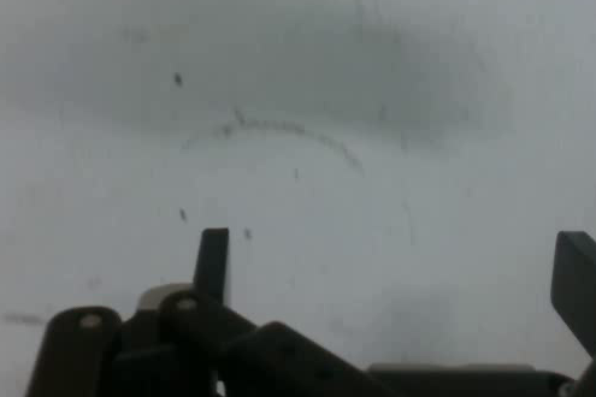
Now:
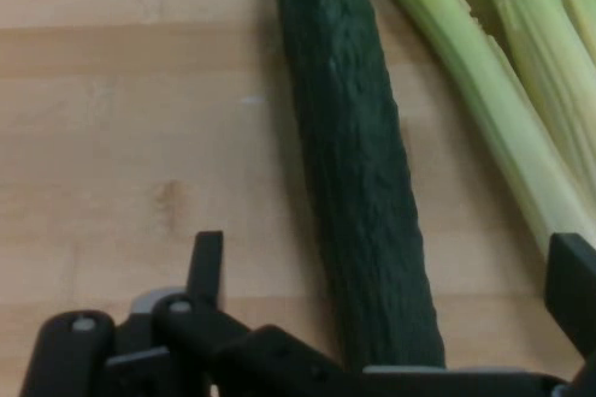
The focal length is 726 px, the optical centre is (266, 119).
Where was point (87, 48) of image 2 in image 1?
out of view
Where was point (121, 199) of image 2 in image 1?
out of view
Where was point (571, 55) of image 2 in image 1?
out of view
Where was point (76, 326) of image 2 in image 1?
on the gripper
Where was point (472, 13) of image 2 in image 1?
out of view
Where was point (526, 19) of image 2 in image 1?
out of view
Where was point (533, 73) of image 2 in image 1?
out of view
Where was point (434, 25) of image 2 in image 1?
out of view
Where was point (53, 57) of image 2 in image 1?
out of view
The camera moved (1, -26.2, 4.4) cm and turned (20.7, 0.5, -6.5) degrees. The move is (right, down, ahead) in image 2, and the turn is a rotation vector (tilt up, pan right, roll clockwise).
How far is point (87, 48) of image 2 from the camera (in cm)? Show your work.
Same point in image 1: out of view, so can't triangulate
Depth by eye: about 31.4 cm
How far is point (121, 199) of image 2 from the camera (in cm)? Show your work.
Same point in image 1: out of view, so can't triangulate
Depth by eye: about 29.2 cm
